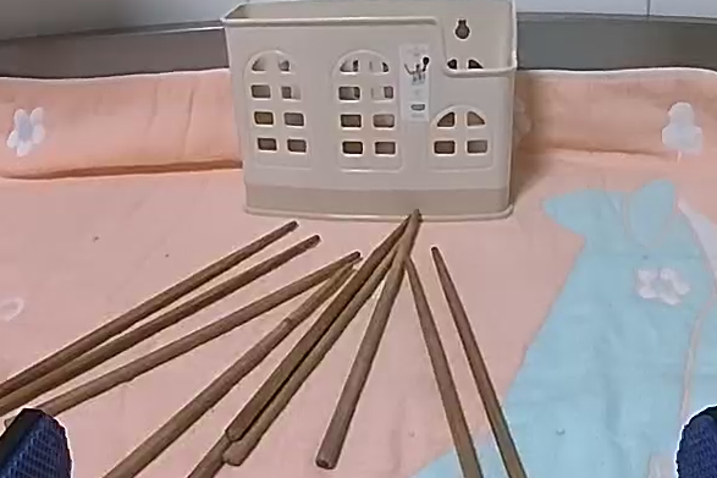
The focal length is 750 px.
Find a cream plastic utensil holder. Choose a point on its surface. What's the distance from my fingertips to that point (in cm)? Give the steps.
Where the fingertips would meet: at (372, 412), depth ≈ 12.9 cm
Cream plastic utensil holder: at (379, 104), depth ≈ 48.9 cm
Ahead = object depth − fingertip depth = 48.9 − 12.9 = 36.0 cm
Right of the fingertips ≈ 0.8 cm
Down from the fingertips ≈ -10.2 cm
Distance = √(ahead² + right² + down²) = √(36.0² + 0.8² + (-10.2)²) = 37.4 cm
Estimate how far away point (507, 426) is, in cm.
33.3
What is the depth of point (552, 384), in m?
0.357
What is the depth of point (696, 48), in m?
0.558
